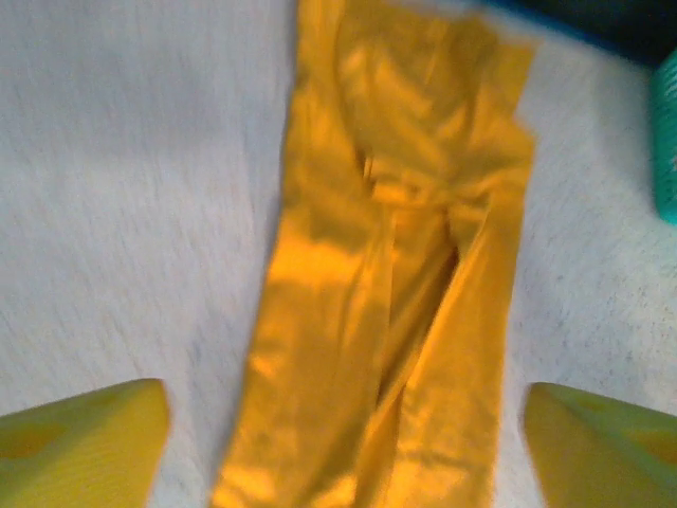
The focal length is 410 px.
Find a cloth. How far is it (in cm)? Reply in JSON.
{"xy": [370, 407], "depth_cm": 31.4}
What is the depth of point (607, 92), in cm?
46.6
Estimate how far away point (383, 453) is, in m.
0.311
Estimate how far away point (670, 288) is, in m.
0.425
